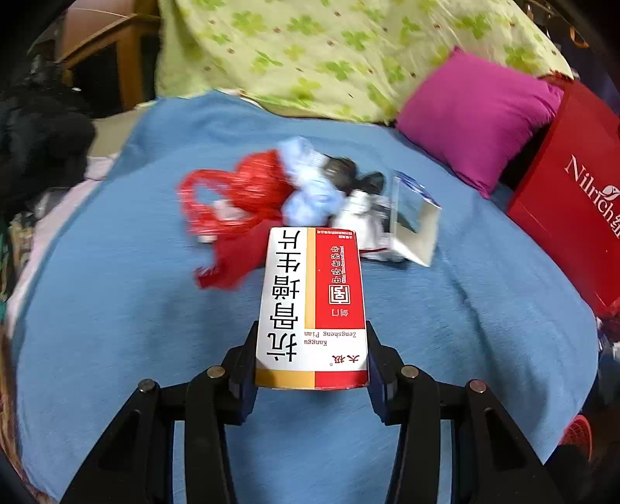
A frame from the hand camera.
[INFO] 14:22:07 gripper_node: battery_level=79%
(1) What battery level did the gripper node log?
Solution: 79%
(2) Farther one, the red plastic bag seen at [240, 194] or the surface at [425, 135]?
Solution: the surface at [425, 135]
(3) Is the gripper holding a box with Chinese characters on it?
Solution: Yes, the gripper is holding a box printed with Chinese characters.
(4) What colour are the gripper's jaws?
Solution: Black
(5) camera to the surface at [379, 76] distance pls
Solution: 24.8 inches
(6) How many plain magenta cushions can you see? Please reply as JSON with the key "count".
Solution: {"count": 1}
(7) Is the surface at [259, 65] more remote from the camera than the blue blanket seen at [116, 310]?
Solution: yes
